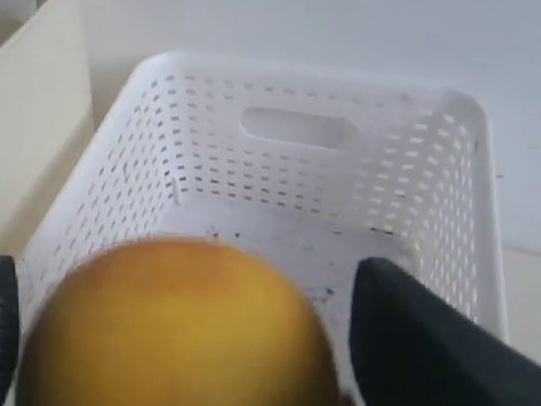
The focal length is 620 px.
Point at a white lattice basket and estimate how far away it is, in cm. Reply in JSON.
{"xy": [319, 172], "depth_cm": 29.2}
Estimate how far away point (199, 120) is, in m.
0.295
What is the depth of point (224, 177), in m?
0.313
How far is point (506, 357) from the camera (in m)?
0.082
